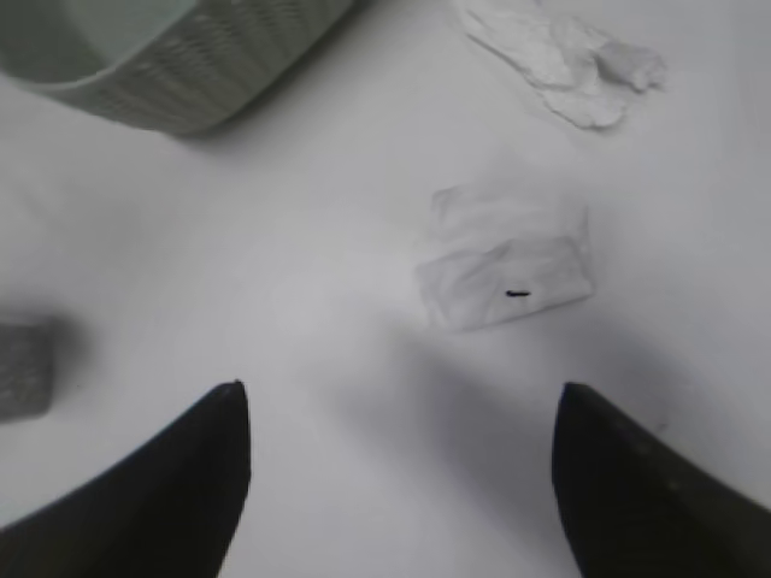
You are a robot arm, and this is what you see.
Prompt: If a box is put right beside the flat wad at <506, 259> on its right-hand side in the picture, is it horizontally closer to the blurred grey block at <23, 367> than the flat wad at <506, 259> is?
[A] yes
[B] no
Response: [B]

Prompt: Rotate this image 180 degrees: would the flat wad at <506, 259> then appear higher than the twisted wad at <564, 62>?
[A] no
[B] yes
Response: [B]

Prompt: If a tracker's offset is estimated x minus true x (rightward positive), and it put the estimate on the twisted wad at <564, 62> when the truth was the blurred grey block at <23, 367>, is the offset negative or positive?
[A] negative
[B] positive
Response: [B]

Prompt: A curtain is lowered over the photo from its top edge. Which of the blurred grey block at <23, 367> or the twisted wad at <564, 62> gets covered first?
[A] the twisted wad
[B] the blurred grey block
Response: [A]

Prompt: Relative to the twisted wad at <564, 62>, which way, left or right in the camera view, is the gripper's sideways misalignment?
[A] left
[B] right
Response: [A]

